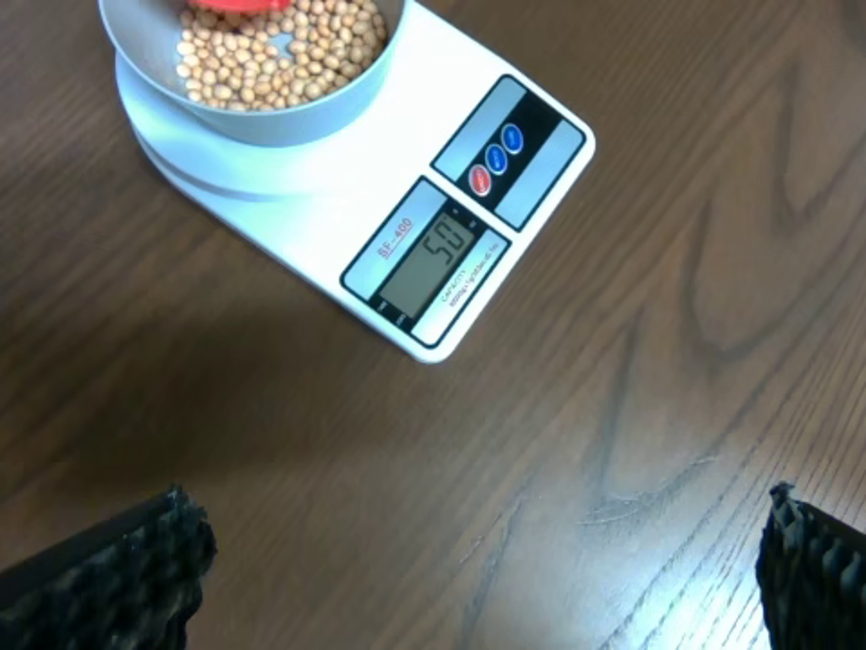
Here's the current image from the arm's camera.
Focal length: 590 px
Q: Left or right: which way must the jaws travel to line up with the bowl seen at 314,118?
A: Should be left.
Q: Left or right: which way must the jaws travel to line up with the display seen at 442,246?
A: Should be left.
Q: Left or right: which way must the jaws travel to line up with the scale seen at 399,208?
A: Should be left.
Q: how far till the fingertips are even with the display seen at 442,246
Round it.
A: Looks like 20 centimeters.
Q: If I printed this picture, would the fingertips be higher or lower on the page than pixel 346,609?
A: The fingertips are higher in the picture.
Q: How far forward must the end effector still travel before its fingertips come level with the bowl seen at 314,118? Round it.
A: 18 centimeters from the fingertips.
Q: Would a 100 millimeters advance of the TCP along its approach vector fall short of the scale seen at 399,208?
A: yes
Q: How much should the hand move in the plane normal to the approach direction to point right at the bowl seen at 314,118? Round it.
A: It's 7 centimeters left and 4 centimeters up in the gripper's frame.
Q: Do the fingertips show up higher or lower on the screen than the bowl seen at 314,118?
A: The fingertips are lower in the photo.
